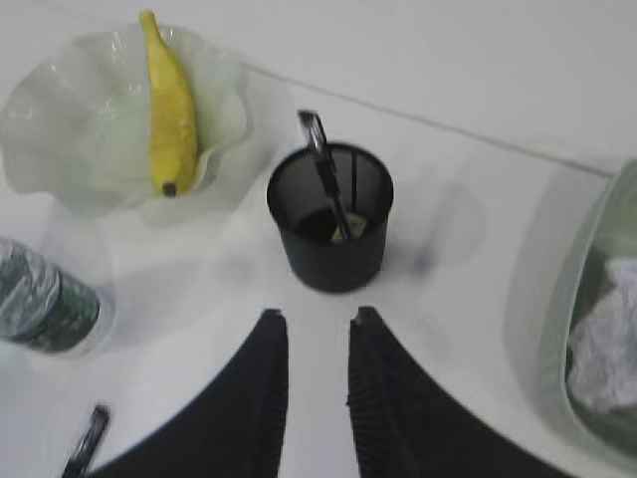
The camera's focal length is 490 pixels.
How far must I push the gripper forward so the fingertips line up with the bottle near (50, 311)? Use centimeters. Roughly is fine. To be level with the bottle near (50, 311), the gripper must still advance 18 centimeters.
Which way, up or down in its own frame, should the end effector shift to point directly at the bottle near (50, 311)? For pointing at the bottle near (50, 311), the required vertical shift in the gripper's frame is down.
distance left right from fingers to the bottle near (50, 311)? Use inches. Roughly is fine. The horizontal offset in the image from the tool tip to the bottle near (50, 311) is 7 inches to the left.
